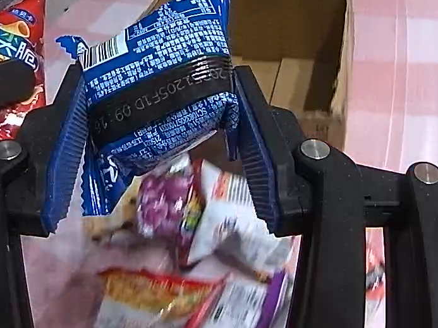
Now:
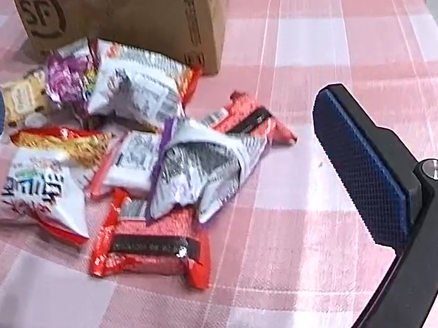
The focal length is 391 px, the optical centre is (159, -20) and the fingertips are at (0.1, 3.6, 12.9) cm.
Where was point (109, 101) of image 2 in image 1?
[212, 251]
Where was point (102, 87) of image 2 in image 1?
[206, 237]
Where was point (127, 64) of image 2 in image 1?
[239, 210]
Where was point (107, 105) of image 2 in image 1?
[210, 253]
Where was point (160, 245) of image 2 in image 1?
out of view
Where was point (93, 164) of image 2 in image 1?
[189, 314]
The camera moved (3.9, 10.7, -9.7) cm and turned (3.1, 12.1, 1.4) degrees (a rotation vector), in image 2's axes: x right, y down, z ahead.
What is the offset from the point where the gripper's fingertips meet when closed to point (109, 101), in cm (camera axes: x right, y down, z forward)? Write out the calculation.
In image 1: (212, 251)
Lens distortion: too large to triangulate
Depth by eye ≈ 32.6 cm
Right of the camera ≈ -4.4 cm
Down from the camera ≈ 10.6 cm
From the fingertips = (right, down, depth) − fingertips = (-4.4, 10.6, 32.6) − (0.1, 3.6, 12.9) = (-4.5, 7.0, 19.7) cm
Would the fingertips close on that exact spot? no
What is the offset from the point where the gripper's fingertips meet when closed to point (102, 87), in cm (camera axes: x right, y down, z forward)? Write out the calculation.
In image 1: (206, 237)
Lens distortion: too large to triangulate
Depth by eye ≈ 32.5 cm
Right of the camera ≈ -5.0 cm
Down from the camera ≈ 9.3 cm
From the fingertips = (right, down, depth) − fingertips = (-5.0, 9.3, 32.5) − (0.1, 3.6, 12.9) = (-5.1, 5.7, 19.6) cm
Would the fingertips close on that exact spot? no
